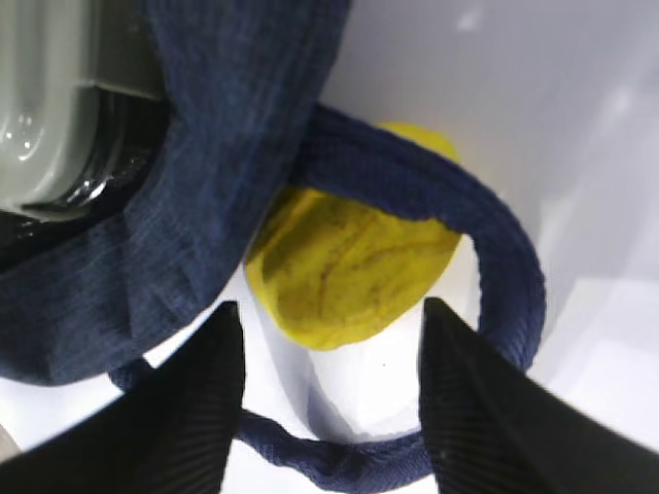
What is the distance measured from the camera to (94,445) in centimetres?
6.5

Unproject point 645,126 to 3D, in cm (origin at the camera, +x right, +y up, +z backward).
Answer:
(7.8, 2.6, -12.7)

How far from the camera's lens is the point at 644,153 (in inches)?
5.05

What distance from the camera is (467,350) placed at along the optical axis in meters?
0.092

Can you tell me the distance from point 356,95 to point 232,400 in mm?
105

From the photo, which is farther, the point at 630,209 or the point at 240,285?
the point at 240,285

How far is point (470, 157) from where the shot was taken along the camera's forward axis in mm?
152

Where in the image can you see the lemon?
(350,273)

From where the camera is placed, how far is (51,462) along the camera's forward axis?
0.061 metres

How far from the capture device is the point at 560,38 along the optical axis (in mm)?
133

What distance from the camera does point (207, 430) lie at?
8.8 centimetres

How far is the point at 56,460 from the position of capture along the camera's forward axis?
2.42 inches

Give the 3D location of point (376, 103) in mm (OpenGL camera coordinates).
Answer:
(15, 41, -165)

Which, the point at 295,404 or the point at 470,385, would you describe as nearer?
the point at 470,385

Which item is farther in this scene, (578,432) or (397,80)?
(397,80)

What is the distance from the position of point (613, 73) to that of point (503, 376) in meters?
0.089

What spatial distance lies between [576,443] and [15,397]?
0.376 m
